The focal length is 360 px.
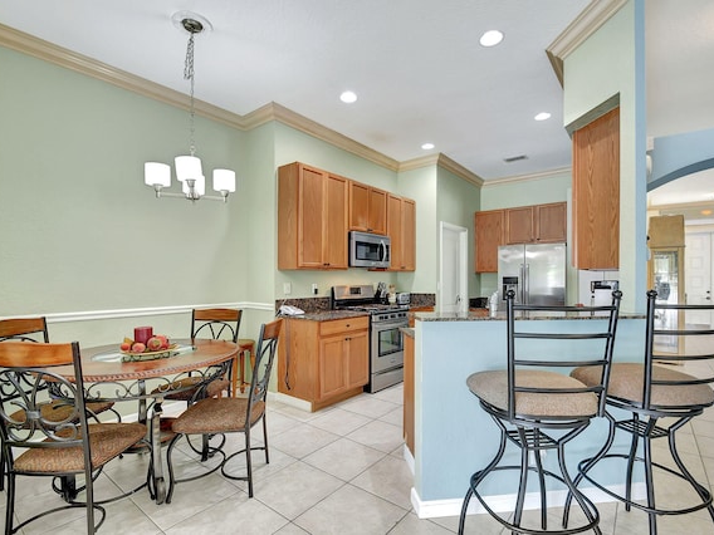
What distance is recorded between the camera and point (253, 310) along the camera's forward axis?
398 cm

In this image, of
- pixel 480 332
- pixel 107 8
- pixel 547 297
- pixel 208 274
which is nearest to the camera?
pixel 480 332

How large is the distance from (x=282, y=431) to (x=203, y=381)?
119 centimetres

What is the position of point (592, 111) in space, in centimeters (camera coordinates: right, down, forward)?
(156, -104, 238)

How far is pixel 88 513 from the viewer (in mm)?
1682

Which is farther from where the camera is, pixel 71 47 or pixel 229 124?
pixel 229 124

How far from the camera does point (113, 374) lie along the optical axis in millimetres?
1793

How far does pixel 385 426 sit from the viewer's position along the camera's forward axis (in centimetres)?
312

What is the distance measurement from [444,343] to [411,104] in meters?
2.68

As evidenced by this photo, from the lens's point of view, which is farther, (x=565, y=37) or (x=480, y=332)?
(x=565, y=37)

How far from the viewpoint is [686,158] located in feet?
9.68

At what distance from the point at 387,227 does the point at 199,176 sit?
2.71 meters

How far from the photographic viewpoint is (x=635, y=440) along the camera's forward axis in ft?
5.77

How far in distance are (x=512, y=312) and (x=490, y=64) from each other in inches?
96.6

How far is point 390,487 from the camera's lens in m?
2.21

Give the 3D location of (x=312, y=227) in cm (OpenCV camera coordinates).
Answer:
(-47, -41, 384)

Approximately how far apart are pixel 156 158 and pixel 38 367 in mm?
2340

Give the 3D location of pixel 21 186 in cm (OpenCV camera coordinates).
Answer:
(-241, -58, 269)

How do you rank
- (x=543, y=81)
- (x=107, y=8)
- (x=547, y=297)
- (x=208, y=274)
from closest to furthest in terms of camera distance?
1. (x=107, y=8)
2. (x=543, y=81)
3. (x=208, y=274)
4. (x=547, y=297)

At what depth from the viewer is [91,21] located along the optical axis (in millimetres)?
2545

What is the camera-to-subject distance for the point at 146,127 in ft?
10.9

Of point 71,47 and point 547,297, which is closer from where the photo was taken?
point 71,47

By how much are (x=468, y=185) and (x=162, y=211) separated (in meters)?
4.59
